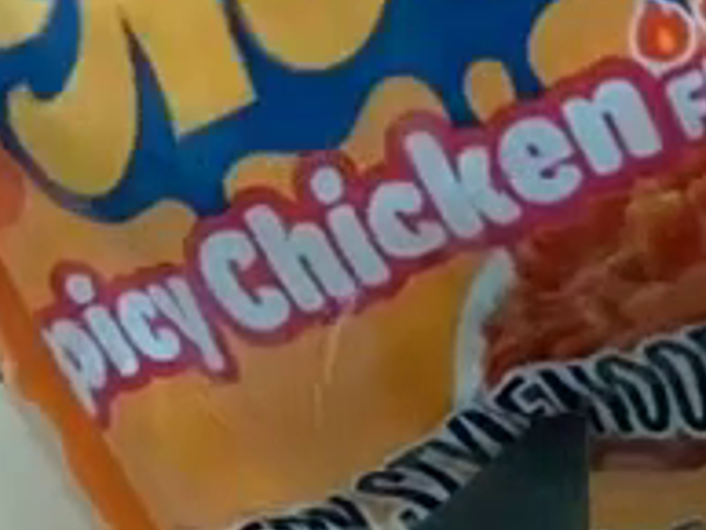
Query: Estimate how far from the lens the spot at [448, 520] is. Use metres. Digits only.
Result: 0.081
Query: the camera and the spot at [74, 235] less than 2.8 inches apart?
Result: No
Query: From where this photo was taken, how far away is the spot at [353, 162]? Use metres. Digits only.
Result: 0.097
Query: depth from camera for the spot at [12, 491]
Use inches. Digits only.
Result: 6.6
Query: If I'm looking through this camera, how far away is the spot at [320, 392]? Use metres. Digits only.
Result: 0.103
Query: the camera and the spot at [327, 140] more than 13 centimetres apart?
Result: No
